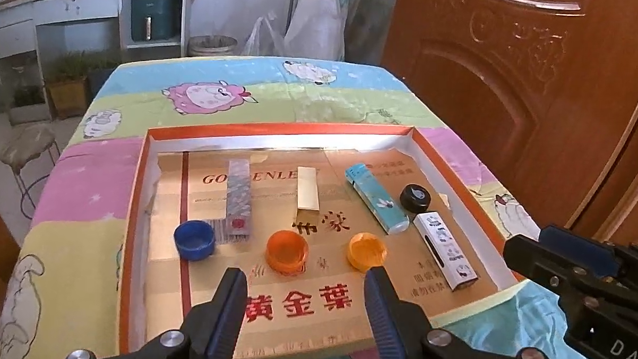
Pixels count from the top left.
From the camera's view, to reach the orange cap located at [285, 252], which way must the black cap located at [415, 199] travel horizontally? -> Left
Assess: is the orange cap located at [285, 252] too wide for a finger spread of 1 centimetre? -> Yes
